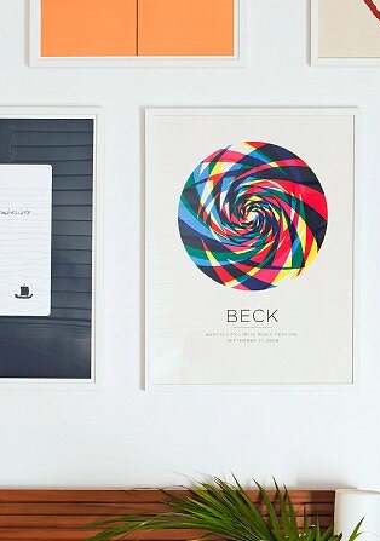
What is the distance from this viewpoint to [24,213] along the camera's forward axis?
2651mm

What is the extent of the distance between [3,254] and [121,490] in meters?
0.71

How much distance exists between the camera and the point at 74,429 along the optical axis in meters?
2.64

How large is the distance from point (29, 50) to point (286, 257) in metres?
0.89

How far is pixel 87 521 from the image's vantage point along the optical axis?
256 centimetres

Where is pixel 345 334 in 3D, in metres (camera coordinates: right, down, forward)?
(0.42, 0.17, 2.65)

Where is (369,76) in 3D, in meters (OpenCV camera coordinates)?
(0.48, -0.52, 2.72)

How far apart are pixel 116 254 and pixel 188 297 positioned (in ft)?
0.74

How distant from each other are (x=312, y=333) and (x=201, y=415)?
14.7 inches

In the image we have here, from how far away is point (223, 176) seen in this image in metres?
2.67

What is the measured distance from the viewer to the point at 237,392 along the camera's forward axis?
2646 mm

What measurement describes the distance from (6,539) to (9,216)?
862 mm

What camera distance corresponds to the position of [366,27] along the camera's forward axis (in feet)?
8.89

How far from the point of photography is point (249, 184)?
2669mm

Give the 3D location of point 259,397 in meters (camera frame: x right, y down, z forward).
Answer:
(0.19, 0.34, 2.65)

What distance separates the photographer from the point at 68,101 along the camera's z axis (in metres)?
2.70

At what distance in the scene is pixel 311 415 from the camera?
265cm

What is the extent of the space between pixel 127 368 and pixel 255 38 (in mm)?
957
